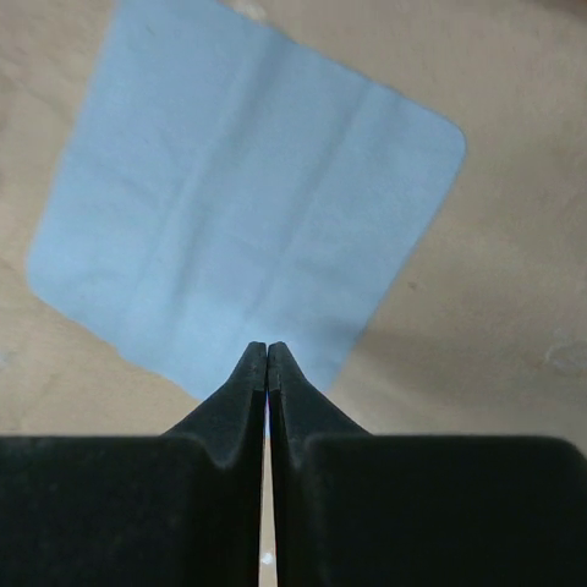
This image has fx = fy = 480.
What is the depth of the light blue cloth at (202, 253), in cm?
18.2
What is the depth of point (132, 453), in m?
0.034
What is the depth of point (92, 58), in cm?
17.6
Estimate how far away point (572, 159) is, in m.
0.150
